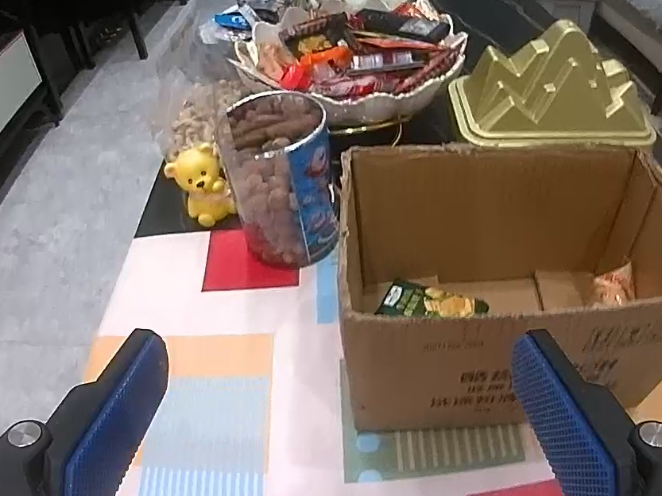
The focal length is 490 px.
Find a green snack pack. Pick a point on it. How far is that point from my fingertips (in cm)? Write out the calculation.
Where the fingertips would meet: at (338, 330), depth ≈ 13.1 cm
Green snack pack: at (404, 299), depth ≈ 39.0 cm
Ahead = object depth - fingertip depth = 39.0 - 13.1 = 25.9 cm
Right of the fingertips ≈ 5.4 cm
Down from the fingertips ≈ 4.3 cm
Straight-line distance = sqrt(ahead^2 + right^2 + down^2) = sqrt(25.9^2 + 5.4^2 + 4.3^2) = 26.8 cm
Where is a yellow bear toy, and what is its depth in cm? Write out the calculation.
Location: (196, 169)
Edges: (182, 150), (223, 219)
Apparent span = sqrt((223 - 182)^2 + (219 - 150)^2) = 80 px
Actual span ≈ 8.4 cm
Depth = focal length * actual span / apparent span = 490 * 8.4 / 80 = 51.5 cm
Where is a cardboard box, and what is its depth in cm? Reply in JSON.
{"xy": [519, 230], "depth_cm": 37.8}
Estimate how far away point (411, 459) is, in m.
0.32
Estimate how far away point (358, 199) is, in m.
0.36
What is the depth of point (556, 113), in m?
0.41
